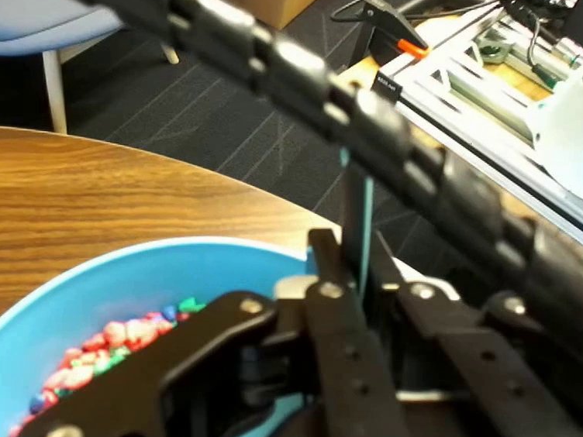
What distance separates the spot at pixel (89, 435) from the camera?
1: 14.0 centimeters 2: 8.3 centimeters 3: 23.5 centimeters
2
Tell me if the spot at pixel (408, 431) is beyond 10 centimeters from the camera.
1: Yes 2: No
2
Estimate the camera's range to the spot at pixel (153, 87).
1: 183.5 centimeters 2: 47.0 centimeters 3: 23.8 centimeters 4: 92.9 centimeters
1
Distance of the spot at pixel (526, 318) relative to the spot at pixel (250, 174)?
1: 84.9 centimeters 2: 159.5 centimeters 3: 299.6 centimeters 4: 562.8 centimeters
2
